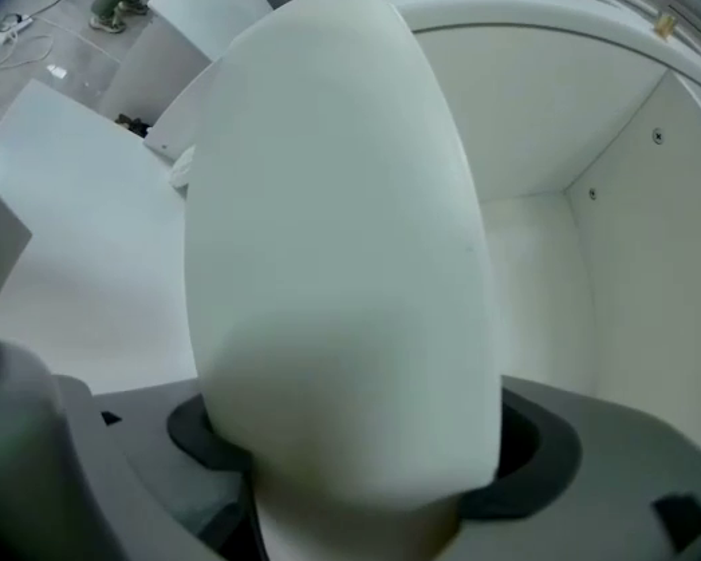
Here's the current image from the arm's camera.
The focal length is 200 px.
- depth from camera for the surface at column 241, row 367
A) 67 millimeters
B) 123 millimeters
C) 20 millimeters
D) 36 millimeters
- A)
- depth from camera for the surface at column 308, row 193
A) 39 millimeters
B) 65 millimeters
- B)
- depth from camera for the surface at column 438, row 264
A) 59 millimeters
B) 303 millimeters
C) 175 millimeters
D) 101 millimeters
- A)
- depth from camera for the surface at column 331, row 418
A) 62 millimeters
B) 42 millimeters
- A)
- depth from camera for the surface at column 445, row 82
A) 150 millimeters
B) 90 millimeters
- B)
